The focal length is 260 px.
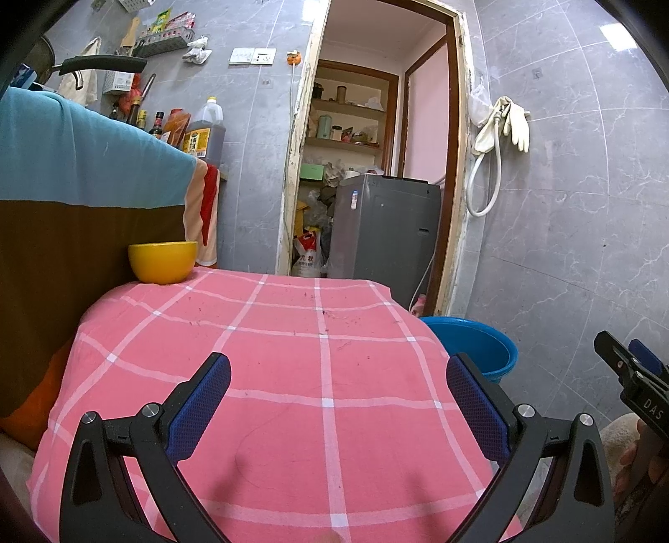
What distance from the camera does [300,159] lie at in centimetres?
85.2

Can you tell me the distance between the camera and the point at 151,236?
40.4 centimetres

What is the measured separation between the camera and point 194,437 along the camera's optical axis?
0.213 feet

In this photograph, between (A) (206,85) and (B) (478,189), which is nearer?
(A) (206,85)

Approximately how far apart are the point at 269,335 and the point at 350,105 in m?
2.245

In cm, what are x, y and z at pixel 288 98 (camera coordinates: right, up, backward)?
(-16.9, 65.4, -73.4)

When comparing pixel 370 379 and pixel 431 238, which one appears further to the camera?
pixel 431 238

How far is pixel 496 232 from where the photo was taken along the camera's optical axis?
904 mm

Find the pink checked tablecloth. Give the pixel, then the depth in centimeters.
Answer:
(272, 355), 23.5 centimeters

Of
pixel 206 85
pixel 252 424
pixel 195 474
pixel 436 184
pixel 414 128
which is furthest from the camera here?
pixel 414 128

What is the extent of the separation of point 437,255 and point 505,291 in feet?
1.228

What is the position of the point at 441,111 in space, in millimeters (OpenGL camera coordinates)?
(685, 1107, -1298)

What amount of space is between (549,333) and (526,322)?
11.5 cm

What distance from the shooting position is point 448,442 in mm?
163

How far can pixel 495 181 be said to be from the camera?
87.0 centimetres

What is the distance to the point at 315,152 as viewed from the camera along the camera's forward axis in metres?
1.992

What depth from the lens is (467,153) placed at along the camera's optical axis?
0.901 m

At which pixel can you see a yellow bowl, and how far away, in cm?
(163, 261), 33.6 cm

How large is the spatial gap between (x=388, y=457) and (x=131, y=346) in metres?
0.253
